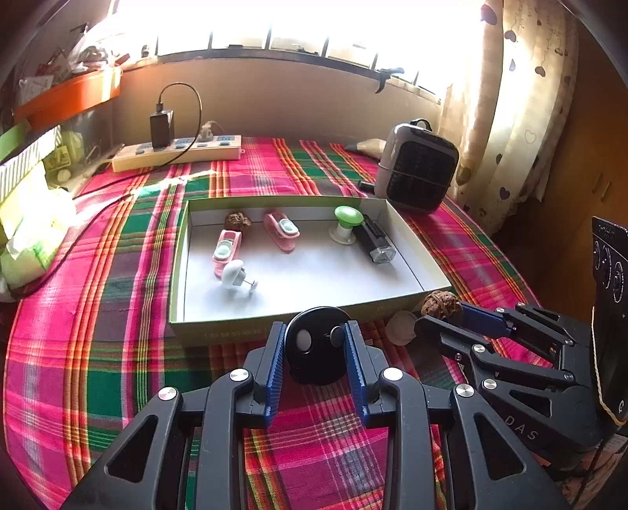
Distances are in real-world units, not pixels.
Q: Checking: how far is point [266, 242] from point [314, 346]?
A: About 15.8 cm, straight-line.
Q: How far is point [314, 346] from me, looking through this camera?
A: About 11.0 cm.
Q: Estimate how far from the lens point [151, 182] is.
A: Around 29.7 cm.
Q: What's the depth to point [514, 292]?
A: Roughly 28.7 cm from the viewpoint.
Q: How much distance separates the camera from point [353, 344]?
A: Depth: 9.8 cm.
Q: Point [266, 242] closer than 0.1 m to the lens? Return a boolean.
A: False
